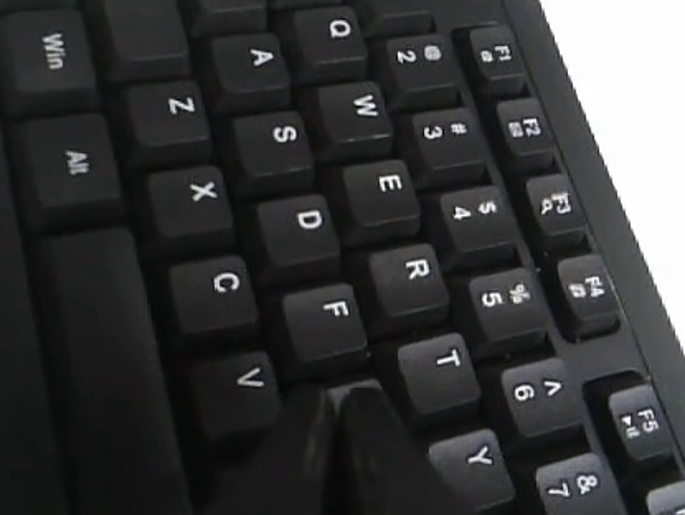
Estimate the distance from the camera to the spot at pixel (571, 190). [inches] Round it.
about 7 in
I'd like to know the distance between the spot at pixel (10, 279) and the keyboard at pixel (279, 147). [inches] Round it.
about 2 in
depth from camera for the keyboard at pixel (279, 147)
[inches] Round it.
about 6 in
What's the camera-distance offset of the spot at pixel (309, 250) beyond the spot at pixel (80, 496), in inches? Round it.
about 1 in
